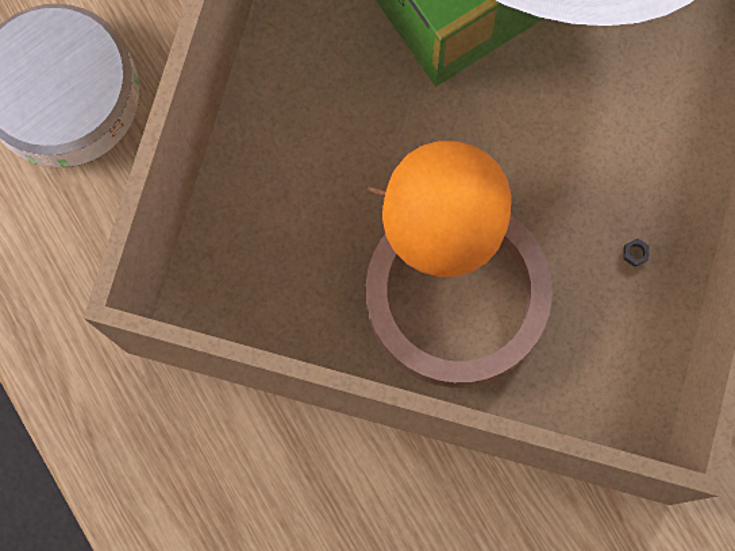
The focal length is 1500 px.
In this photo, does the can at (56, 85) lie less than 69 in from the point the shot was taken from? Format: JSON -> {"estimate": true}
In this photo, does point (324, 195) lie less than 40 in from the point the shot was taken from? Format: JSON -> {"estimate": true}
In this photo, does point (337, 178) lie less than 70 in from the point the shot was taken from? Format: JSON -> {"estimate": true}
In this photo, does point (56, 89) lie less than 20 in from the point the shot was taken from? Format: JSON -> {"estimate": false}
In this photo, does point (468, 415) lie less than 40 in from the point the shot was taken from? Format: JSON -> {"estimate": true}
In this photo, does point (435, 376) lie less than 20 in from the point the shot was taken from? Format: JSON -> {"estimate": false}
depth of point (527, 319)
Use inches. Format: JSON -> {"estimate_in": 30.8}
